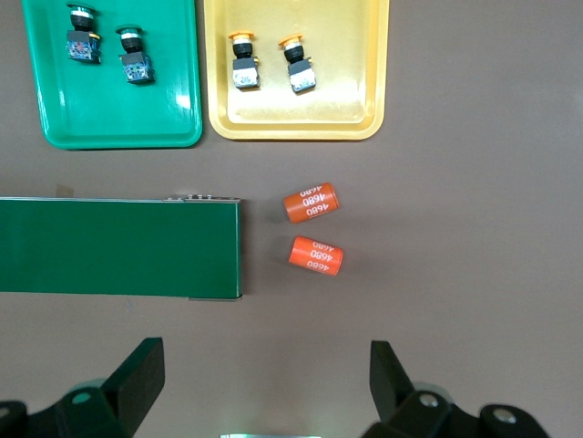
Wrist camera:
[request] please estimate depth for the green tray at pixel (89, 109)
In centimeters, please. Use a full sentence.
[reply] Looking through the camera, the green tray at pixel (89, 109) is about 56.3 centimeters away.
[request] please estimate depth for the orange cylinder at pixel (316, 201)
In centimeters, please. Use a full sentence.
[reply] Looking through the camera, the orange cylinder at pixel (316, 201) is about 55.0 centimeters away.
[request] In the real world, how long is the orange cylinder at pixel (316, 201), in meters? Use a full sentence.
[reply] At its longest, the orange cylinder at pixel (316, 201) measures roughly 0.079 meters.
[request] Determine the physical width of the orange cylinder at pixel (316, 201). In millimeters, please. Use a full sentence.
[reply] A gripper closing on the orange cylinder at pixel (316, 201) needs an opening of about 44 millimeters.
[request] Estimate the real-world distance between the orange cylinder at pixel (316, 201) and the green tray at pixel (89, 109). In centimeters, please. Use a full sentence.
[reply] Measured point to point, the orange cylinder at pixel (316, 201) and the green tray at pixel (89, 109) are 39.3 centimeters apart.
